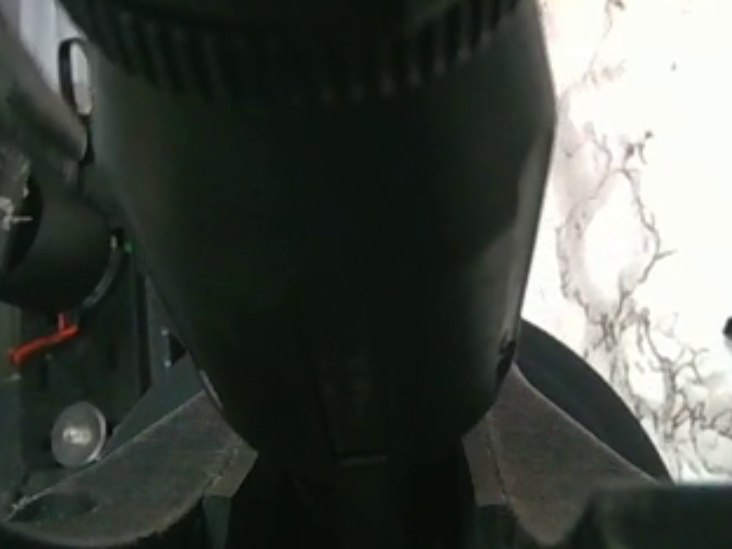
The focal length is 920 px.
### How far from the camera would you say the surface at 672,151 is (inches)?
14.7 in, roughly.

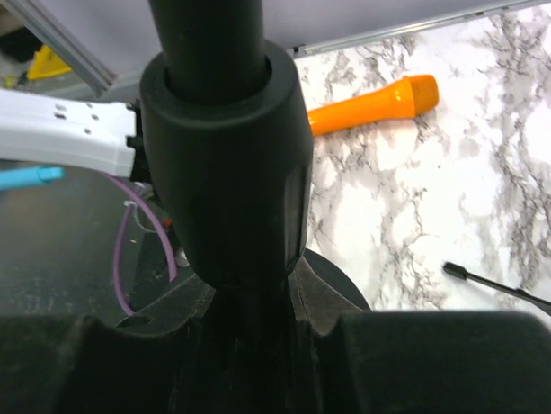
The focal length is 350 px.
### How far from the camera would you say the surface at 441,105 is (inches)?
16.9 in, roughly.

